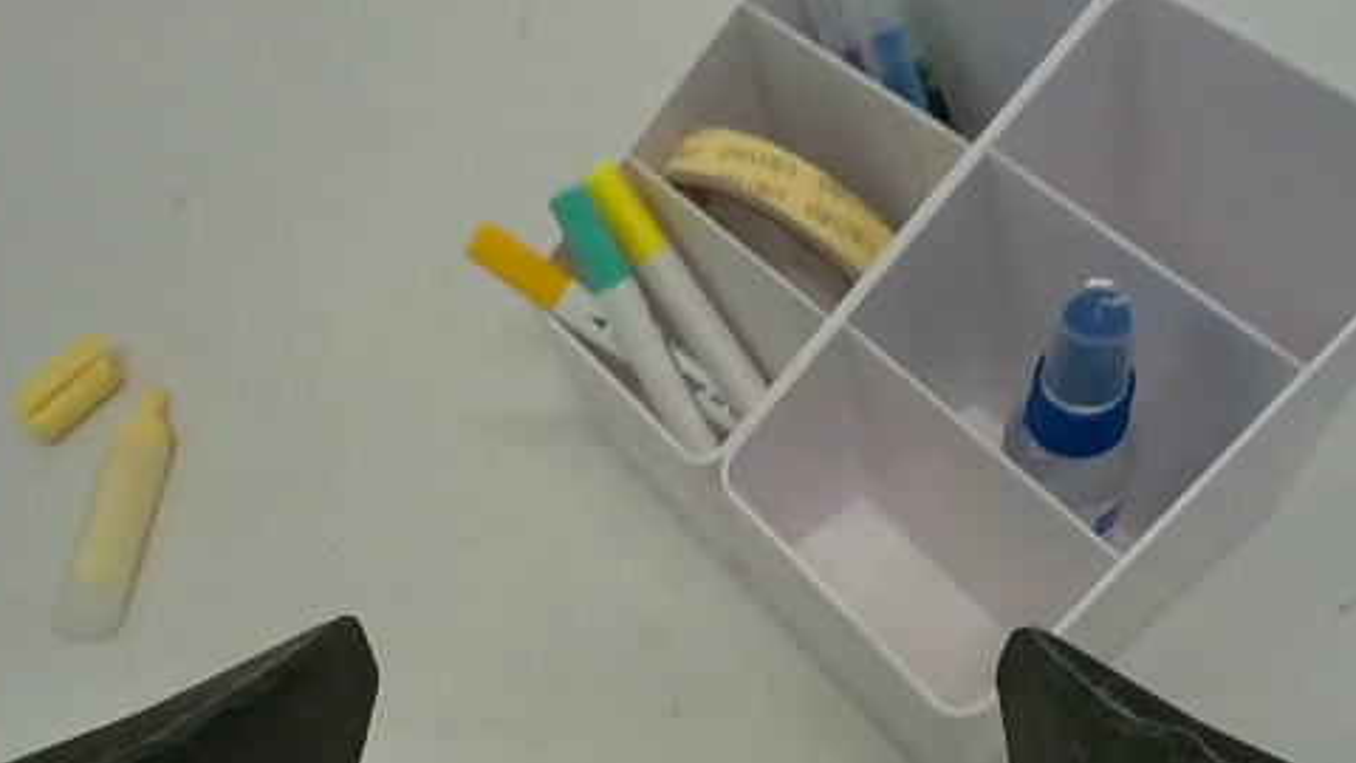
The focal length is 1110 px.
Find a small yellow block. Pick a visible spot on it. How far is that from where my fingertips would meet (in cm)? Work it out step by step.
Where the fingertips would meet: at (682, 653), depth ≈ 14.9 cm
Small yellow block: at (86, 374), depth ≈ 43.4 cm
Forward = object depth - fingertip depth = 43.4 - 14.9 = 28.5 cm
Right of the fingertips ≈ -24.8 cm
Down from the fingertips ≈ -7.8 cm
Total distance = sqrt(forward^2 + right^2 + down^2) = sqrt(28.5^2 + (-24.8)^2 + (-7.8)^2) = 38.6 cm
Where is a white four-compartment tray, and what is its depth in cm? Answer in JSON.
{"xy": [1267, 216], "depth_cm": 27.2}
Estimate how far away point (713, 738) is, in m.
0.334
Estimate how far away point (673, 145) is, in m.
0.336
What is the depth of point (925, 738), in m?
0.292
